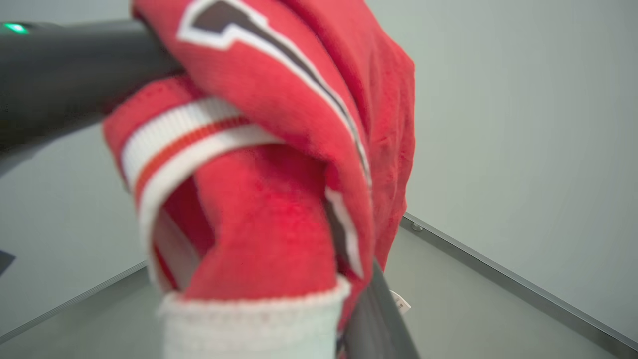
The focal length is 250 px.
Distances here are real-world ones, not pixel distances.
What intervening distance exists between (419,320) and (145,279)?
64.9 cm

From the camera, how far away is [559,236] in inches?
18.29

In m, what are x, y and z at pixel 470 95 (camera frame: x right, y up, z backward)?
(0.305, 0.168, -0.483)

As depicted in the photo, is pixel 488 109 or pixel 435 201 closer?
pixel 488 109

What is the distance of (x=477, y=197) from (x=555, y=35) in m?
0.326

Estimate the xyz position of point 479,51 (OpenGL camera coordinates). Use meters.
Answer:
(0.300, 0.240, -0.445)

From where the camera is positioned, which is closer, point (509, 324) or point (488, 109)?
point (488, 109)

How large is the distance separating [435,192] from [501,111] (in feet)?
0.760

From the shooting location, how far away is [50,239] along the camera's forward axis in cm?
38.6

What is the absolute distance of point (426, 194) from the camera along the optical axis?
2.074 feet

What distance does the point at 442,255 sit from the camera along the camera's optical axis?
0.698 metres

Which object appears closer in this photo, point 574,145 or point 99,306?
point 574,145

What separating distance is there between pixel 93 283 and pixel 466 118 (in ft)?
2.725

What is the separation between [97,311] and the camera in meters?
0.500

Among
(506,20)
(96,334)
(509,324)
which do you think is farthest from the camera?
(509,324)

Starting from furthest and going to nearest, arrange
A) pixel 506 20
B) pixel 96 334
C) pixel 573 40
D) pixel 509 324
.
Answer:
1. pixel 509 324
2. pixel 96 334
3. pixel 506 20
4. pixel 573 40

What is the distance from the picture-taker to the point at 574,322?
1.628 ft

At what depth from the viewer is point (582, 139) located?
39.3 centimetres

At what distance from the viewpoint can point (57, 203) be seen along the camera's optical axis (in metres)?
0.373

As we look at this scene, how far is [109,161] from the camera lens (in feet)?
1.325

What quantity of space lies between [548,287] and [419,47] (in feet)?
1.940

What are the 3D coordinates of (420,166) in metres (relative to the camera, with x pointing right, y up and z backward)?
(0.258, 0.031, -0.614)

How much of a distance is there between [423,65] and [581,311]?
0.619 metres
